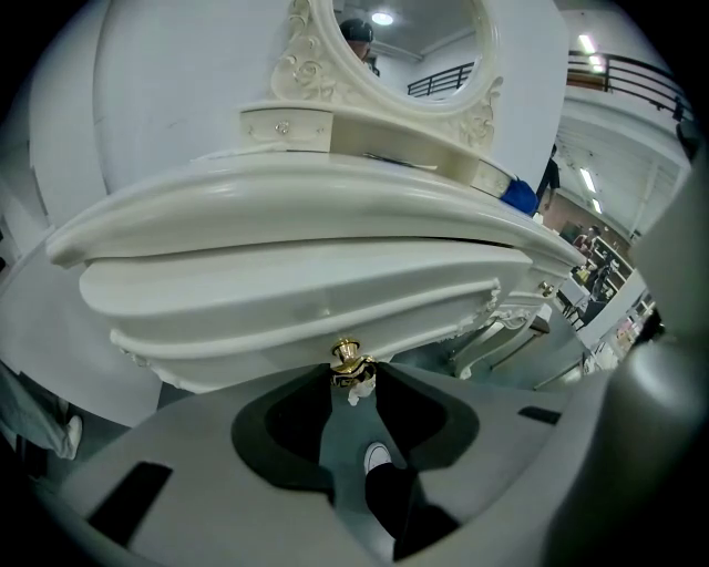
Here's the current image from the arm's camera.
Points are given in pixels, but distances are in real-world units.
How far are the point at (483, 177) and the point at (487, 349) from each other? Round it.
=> 67 centimeters.
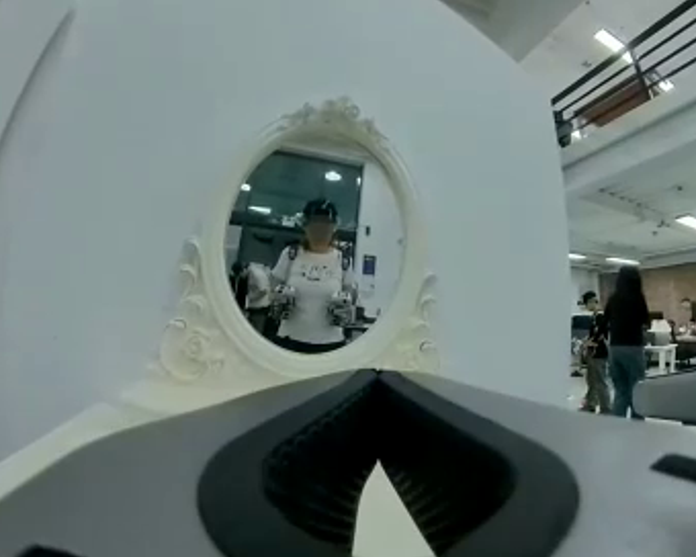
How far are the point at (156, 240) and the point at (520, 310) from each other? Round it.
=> 104 centimeters.
